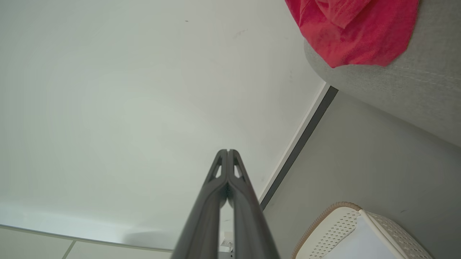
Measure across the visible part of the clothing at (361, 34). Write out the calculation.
Physical size ≈ 11.8 cm
Edge pixels: (301, 34), (412, 34)
Size in pixels = 412 - 301 = 111 px
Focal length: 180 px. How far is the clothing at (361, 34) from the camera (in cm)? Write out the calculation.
Depth = focal length × physical size / size in pixels = 180 × 11.8 / 111 = 19.1 cm
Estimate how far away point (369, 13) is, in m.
0.161
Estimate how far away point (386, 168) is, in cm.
44.8
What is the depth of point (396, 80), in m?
0.185
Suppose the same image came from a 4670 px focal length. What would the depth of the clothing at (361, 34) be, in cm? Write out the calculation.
Depth = focal length × physical size / size in pixels = 4670 × 11.8 / 111 = 496.5 cm
